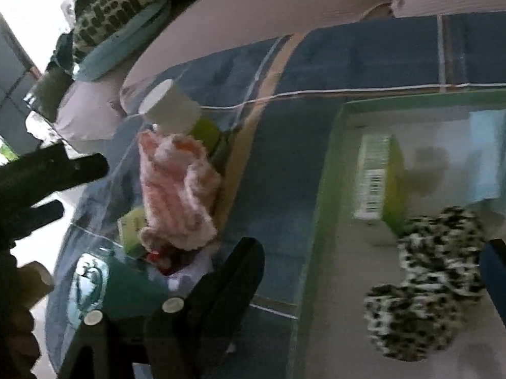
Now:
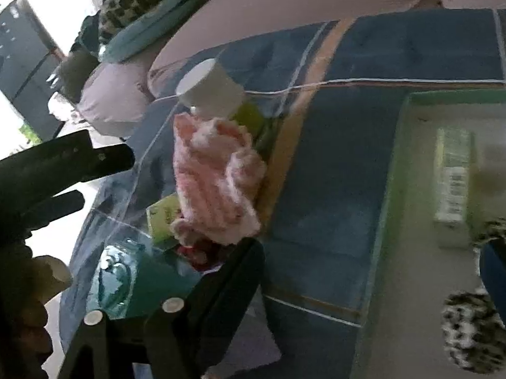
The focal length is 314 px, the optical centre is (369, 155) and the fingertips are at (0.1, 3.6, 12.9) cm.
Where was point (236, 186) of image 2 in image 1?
[194, 196]
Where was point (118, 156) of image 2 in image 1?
[93, 167]
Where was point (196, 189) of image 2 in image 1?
[160, 200]
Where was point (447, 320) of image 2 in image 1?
[367, 309]
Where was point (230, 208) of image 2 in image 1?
[190, 216]
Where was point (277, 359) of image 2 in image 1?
[232, 352]
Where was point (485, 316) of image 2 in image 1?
[402, 305]
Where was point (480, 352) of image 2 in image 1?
[403, 340]
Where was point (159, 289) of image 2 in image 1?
[133, 293]
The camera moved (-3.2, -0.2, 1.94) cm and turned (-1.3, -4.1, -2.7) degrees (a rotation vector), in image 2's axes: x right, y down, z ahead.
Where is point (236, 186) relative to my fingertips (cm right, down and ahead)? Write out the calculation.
In image 1: (194, 196)
Lens distortion: too large to triangulate
Estimated depth ≈ 24.4 cm
Right of the camera ≈ -11.0 cm
Down from the camera ≈ 2.6 cm
From the fingertips = (right, down, depth) - fingertips = (-11.0, 2.6, 24.4) - (0.1, 3.6, 12.9) = (-11.1, -1.0, 11.5) cm
Is that point where the fingertips would close? no
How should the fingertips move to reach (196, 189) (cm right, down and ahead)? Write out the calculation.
In image 1: (160, 200)
Lens distortion: too large to triangulate
Estimated depth ≈ 25.9 cm
Right of the camera ≈ -16.1 cm
Down from the camera ≈ 3.2 cm
From the fingertips = (right, down, depth) - fingertips = (-16.1, 3.2, 25.9) - (0.1, 3.6, 12.9) = (-16.2, -0.4, 13.0) cm
Is that point where the fingertips would close? no
